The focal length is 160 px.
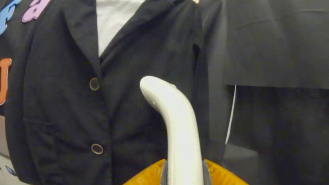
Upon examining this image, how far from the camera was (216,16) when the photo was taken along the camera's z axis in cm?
86.6

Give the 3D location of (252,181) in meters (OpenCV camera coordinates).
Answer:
(0.453, 0.549, 0.609)

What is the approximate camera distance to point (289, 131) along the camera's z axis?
18.51 inches

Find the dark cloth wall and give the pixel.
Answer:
[319,48]

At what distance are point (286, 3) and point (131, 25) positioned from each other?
68.2cm

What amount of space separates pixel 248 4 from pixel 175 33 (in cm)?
69.4

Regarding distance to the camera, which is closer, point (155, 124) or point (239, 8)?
point (155, 124)

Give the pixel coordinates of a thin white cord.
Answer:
(231,115)

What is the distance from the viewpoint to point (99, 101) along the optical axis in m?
0.250

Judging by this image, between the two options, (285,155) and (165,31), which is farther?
(285,155)

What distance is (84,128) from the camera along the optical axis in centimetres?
23.7

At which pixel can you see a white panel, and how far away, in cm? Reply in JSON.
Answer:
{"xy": [113, 20], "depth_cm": 28.2}

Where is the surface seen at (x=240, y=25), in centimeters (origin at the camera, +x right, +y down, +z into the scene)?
(39.1, -42.5, 69.5)

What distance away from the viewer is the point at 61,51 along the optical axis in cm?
24.0

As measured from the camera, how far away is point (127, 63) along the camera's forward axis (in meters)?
0.275

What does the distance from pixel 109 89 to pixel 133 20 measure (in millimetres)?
154

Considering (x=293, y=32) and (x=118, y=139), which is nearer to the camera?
(x=118, y=139)

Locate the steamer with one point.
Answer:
(178, 135)

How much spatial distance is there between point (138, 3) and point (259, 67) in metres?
0.561

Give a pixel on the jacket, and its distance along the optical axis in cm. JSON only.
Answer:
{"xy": [101, 87], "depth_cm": 25.5}

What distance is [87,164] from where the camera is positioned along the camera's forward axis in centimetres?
22.9

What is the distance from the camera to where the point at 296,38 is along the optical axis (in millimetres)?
400
